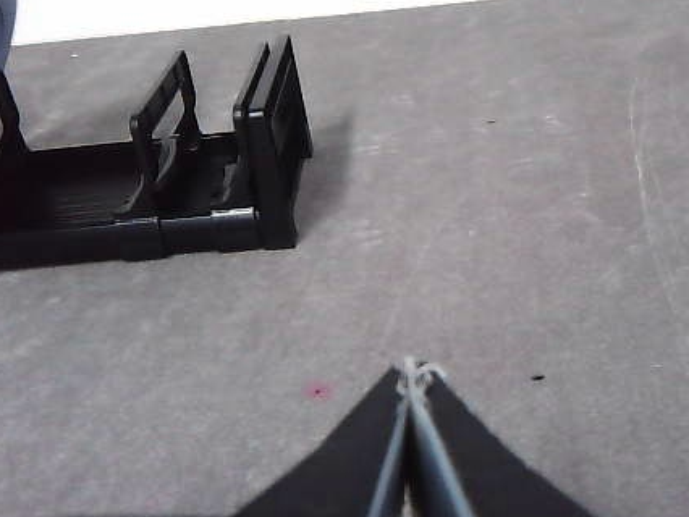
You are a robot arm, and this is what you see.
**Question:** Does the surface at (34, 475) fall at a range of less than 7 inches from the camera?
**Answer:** Nope

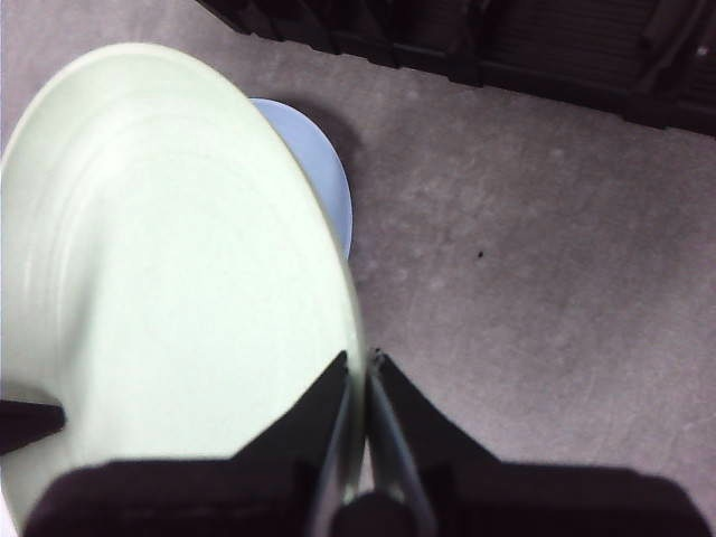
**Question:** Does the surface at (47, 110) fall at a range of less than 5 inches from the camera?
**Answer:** Nope

